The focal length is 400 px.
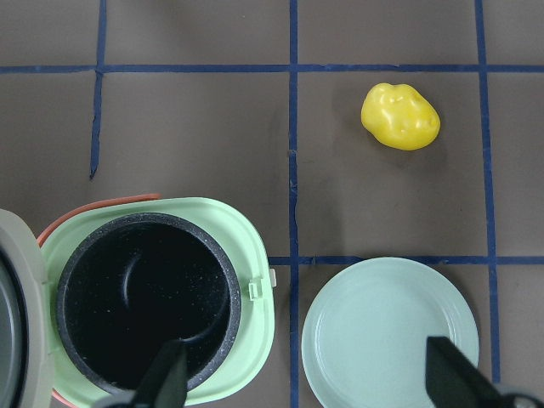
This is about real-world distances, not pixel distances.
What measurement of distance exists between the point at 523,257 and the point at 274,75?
37.2cm

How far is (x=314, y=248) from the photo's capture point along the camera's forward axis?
18.63 inches

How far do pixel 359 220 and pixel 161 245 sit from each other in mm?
229

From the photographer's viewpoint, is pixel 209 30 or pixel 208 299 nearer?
pixel 208 299

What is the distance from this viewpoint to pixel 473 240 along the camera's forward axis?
0.472m

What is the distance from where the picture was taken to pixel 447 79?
488 millimetres

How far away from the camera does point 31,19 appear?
0.500 m

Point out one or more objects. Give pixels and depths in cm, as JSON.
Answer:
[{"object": "black inner pot", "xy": [150, 297], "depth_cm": 39.8}]

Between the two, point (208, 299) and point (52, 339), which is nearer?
point (52, 339)

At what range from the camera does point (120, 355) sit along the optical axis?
0.326 meters

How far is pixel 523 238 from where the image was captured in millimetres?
472

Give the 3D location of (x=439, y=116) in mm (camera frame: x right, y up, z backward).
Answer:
(202, 107, -483)

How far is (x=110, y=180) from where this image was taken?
482mm

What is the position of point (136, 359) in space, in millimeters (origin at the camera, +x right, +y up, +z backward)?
(-116, -131, -333)

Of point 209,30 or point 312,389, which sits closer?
point 312,389

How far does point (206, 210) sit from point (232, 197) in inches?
6.84

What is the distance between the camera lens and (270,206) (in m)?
0.477

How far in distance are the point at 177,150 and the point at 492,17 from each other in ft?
1.404
